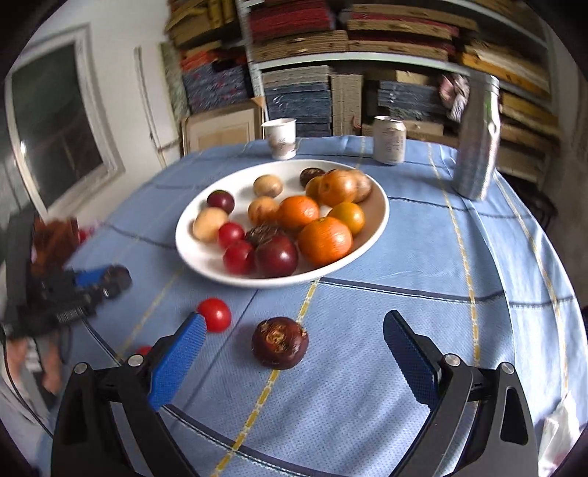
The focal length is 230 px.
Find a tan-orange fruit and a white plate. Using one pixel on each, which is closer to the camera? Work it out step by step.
Tan-orange fruit: pixel (325, 240), depth ≈ 18.4 cm
White plate: pixel (203, 257), depth ≈ 23.4 cm
Depths: 18.4 < 23.4
Closer: tan-orange fruit
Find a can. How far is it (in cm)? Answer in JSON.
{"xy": [388, 130], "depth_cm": 33.9}
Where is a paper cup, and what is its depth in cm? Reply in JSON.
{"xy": [278, 131], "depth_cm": 41.8}
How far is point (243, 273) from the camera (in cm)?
20.3
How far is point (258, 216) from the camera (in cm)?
25.5
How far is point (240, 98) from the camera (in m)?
1.206
